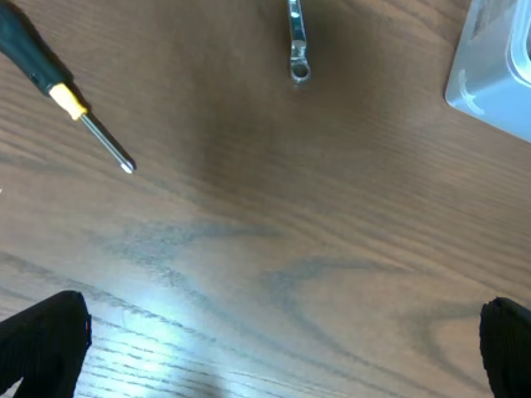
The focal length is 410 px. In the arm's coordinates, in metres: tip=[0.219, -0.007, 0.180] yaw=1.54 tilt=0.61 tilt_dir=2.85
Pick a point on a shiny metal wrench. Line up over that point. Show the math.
Shiny metal wrench: at (299, 62)
Spot straight below the gripper: (234, 256)
Offset right in the picture: about 0.043 m
Offset up in the picture: about 0.141 m
Picture right, in the arm's axes = (cos(yaw), sin(yaw)) = (cos(1.54), sin(1.54)) = (0.031, 1.000)
Picture up, in the arm's axes = (-sin(yaw), cos(yaw)) = (-1.000, 0.031)
Move = offset right * picture right + offset up * picture up = 0.043 * (0.031, 1.000) + 0.141 * (-1.000, 0.031) = (-0.140, 0.047) m
New position = tip + move = (0.219, -0.007) + (-0.140, 0.047) = (0.079, 0.040) m
Distance to move = sqrt((-0.140)^2 + 0.047^2) = 0.148 m
Lined up already (within 0.02 m)? 0.148 >= 0.02, so no
